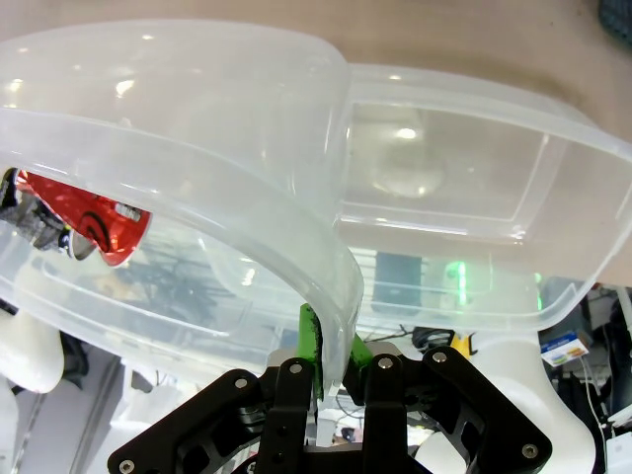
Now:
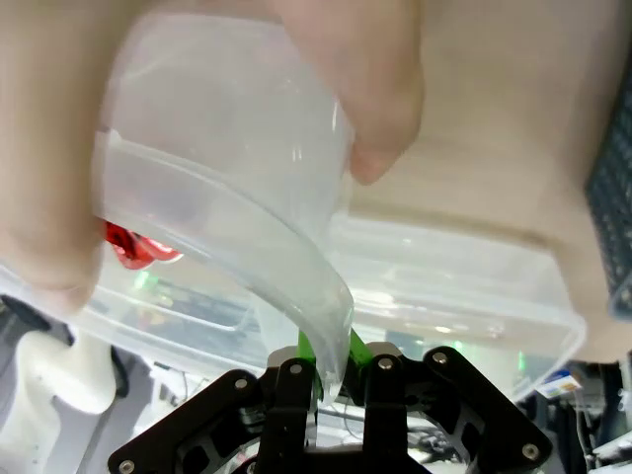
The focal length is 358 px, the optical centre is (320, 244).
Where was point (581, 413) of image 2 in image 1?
[589, 382]
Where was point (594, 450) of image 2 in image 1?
[610, 418]
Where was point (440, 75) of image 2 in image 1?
out of view
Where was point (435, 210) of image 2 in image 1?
[421, 46]
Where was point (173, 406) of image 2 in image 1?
[147, 396]
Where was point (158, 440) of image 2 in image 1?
on the gripper
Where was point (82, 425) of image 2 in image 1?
[71, 435]
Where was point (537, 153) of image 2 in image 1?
out of view
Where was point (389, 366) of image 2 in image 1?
on the gripper
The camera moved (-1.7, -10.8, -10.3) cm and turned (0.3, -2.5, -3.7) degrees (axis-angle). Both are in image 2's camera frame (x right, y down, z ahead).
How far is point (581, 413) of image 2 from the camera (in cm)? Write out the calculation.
In image 1: (589, 382)
Lens distortion: too large to triangulate
Depth by eye ≈ 155.8 cm
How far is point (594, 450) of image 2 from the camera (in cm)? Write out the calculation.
In image 1: (610, 418)
Lens distortion: too large to triangulate
Depth by eye ≈ 114.6 cm
